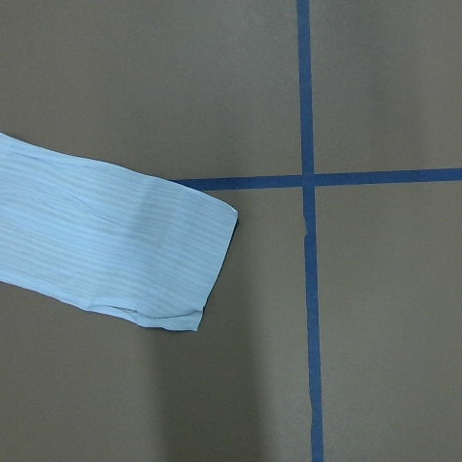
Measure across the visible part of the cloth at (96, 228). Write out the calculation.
Physical size: about 12.0 cm
Endpoints: (75, 305), (115, 165)
Apparent size = sqrt((115 - 75)^2 + (305 - 165)^2) = 146 px
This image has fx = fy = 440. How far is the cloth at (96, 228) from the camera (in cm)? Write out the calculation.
Distance from the camera = focal length * physical size / apparent size = 440 * 12.0 / 146 = 36.2 cm
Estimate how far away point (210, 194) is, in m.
0.37
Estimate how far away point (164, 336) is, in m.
0.37
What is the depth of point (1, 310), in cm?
37.0
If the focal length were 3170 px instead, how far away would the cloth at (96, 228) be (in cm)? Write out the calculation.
Distance from the camera = focal length * physical size / apparent size = 3170 * 12.0 / 146 = 260.5 cm
